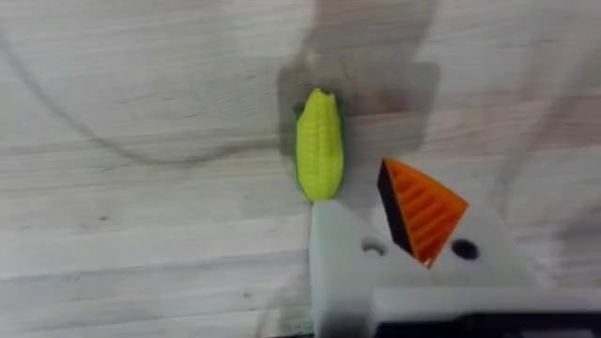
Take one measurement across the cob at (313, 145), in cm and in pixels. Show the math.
True span ≈ 3.1 cm
Edge pixels: (296, 145), (343, 145)
Apparent span = 343 − 296 = 47 px
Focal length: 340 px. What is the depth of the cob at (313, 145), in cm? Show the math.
Distance from the camera = focal length × true span / apparent span = 340 × 3.1 / 47 = 22.4 cm
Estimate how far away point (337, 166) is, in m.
0.228
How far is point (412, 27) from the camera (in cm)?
20.9
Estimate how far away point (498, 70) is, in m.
0.226
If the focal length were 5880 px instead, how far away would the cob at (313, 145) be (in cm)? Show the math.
Distance from the camera = focal length × true span / apparent span = 5880 × 3.1 / 47 = 387.8 cm
